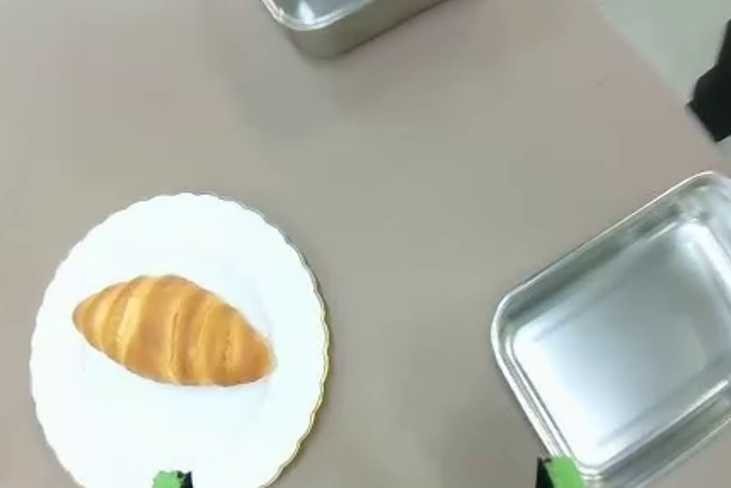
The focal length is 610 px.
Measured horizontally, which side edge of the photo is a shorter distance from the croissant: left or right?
left
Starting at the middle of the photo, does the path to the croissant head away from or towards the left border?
towards
